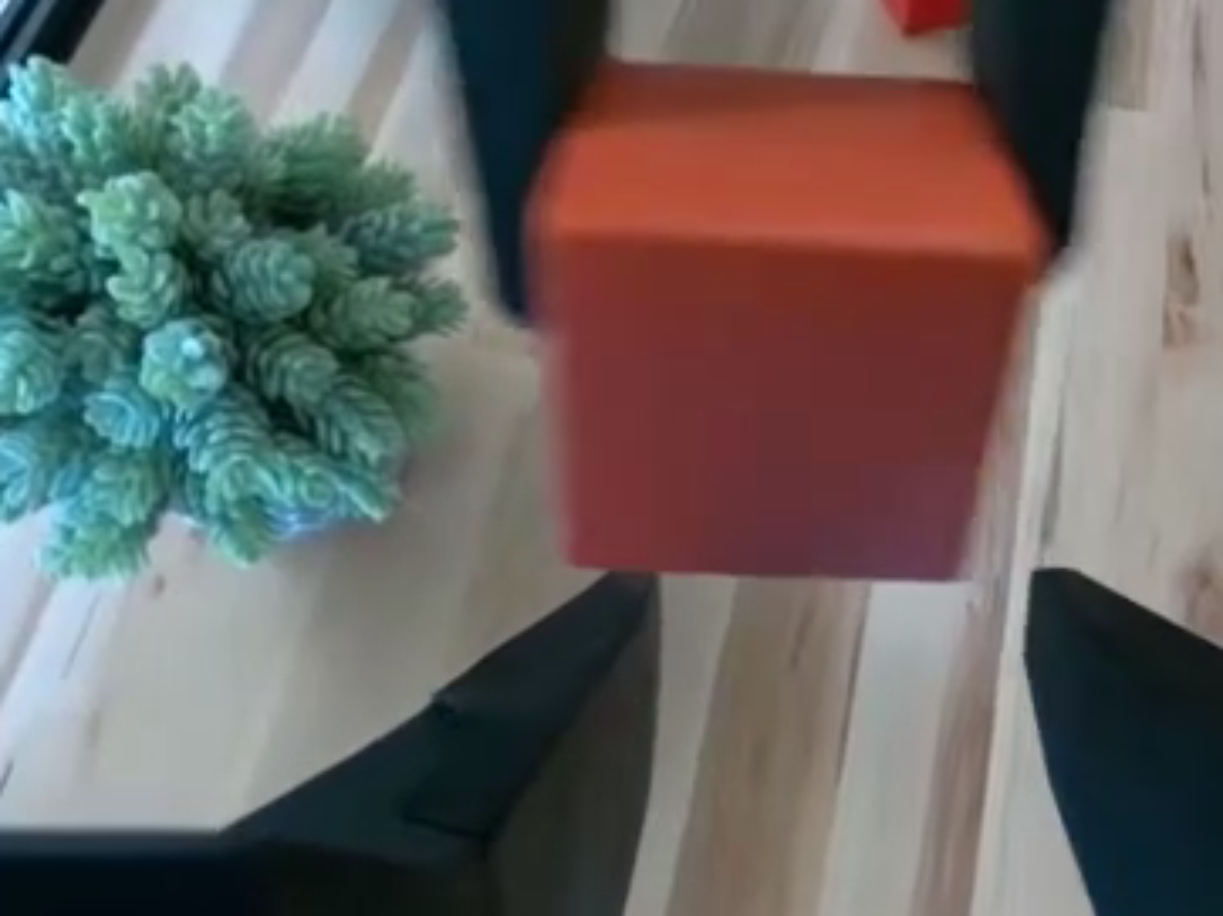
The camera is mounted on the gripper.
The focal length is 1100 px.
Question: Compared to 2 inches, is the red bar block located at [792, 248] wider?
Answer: Nope.

